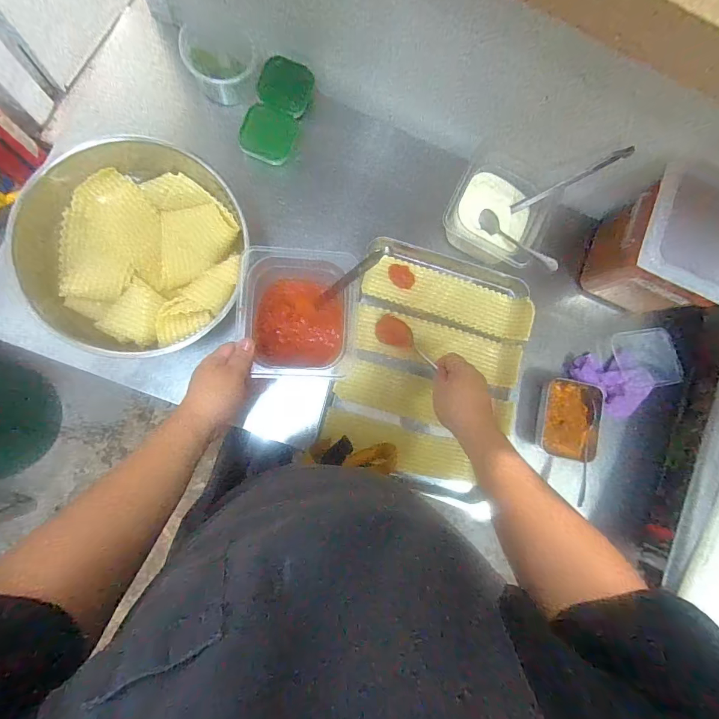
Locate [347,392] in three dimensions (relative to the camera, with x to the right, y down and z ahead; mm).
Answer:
(-21, 56, 658)

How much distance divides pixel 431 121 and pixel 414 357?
40.9 cm

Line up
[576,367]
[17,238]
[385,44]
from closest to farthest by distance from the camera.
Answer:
1. [17,238]
2. [385,44]
3. [576,367]

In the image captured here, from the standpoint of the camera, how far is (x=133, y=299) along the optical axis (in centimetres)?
58.8

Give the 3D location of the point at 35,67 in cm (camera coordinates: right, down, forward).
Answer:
(-95.3, -85.7, 114.5)

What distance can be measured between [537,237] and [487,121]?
20.5 centimetres

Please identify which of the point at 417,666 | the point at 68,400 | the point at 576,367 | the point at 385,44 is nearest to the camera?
the point at 417,666

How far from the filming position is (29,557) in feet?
0.965

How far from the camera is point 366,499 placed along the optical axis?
13.33 inches

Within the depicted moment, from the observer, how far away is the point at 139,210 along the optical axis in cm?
59.4

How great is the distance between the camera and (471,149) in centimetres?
67.4

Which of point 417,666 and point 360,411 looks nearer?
point 417,666

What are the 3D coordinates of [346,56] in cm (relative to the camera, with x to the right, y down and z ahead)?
(-2.1, -50.2, 64.6)

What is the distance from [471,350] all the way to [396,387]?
0.154 meters

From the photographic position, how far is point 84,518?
32.2 centimetres

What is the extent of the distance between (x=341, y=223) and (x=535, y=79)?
0.355 meters

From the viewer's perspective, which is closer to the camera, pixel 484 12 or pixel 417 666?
pixel 417 666

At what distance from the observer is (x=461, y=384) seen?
0.536m

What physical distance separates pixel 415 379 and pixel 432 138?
0.427 metres

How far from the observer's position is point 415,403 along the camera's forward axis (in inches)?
26.49

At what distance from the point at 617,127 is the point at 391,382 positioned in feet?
1.656

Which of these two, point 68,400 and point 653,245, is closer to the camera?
point 653,245

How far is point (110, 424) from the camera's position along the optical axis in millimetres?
1344
